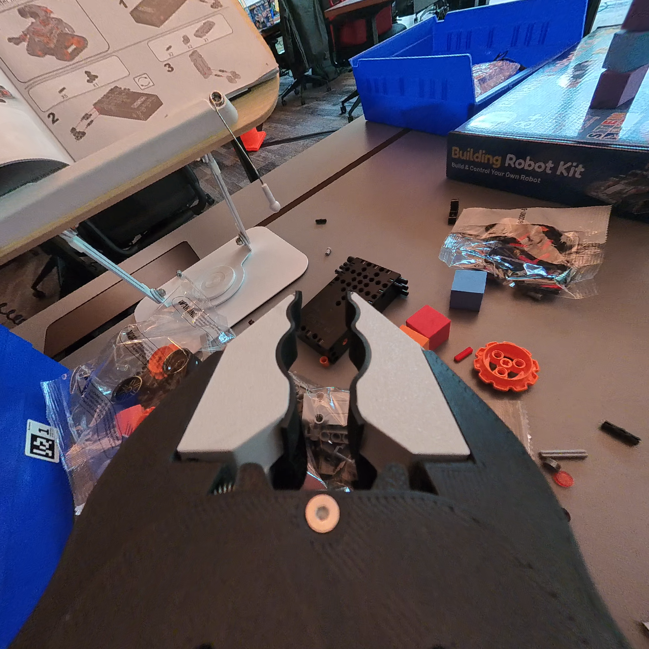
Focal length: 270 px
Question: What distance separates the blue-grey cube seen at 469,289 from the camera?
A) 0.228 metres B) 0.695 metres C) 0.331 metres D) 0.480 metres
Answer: A

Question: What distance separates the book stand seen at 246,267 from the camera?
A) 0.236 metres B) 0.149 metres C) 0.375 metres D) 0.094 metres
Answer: C

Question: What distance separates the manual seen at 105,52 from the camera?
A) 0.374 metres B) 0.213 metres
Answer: B

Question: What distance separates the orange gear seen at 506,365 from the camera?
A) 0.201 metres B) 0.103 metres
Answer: A

